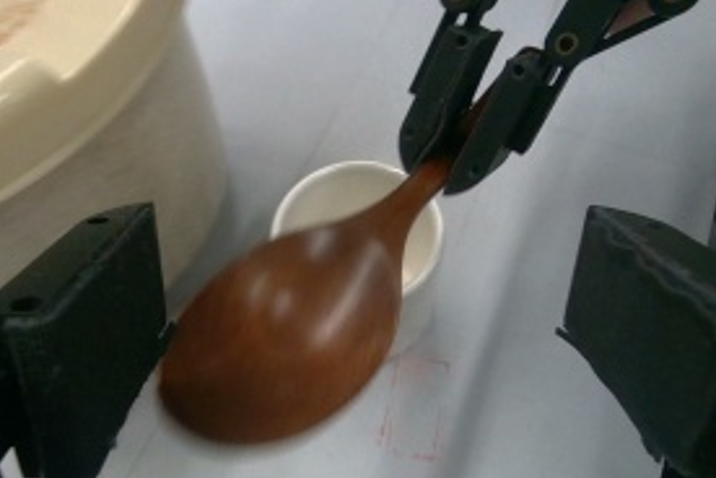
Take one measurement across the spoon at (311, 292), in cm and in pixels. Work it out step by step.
Actual size ≈ 3.7 cm
Opposite edges: (284, 237), (360, 388)
Size in pixels = √((360 - 284)² + (388 - 237)²) = 169 px
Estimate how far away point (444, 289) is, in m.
0.267
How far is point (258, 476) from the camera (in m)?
0.240
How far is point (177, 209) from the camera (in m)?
0.231
